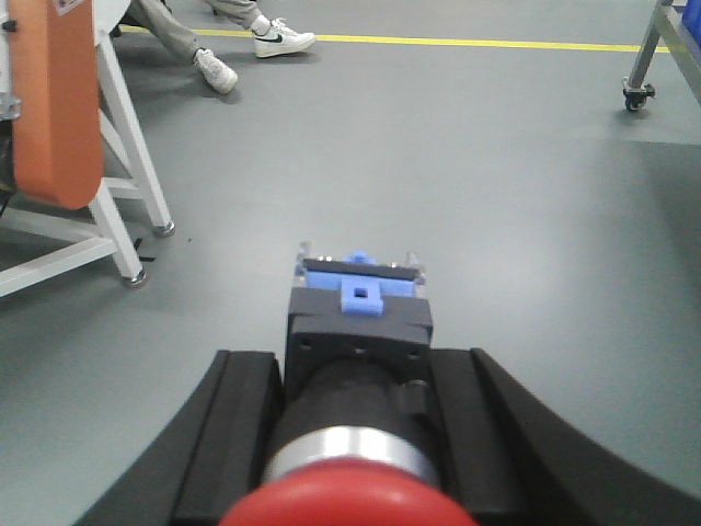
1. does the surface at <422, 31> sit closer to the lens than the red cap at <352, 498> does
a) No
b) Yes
a
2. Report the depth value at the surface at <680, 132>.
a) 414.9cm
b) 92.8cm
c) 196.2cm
c
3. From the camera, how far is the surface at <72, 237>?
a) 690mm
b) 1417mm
b
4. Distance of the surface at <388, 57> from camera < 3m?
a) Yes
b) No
a
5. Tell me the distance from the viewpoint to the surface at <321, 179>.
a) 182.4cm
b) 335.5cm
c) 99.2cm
a
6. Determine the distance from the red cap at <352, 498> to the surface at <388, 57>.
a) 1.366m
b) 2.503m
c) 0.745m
b
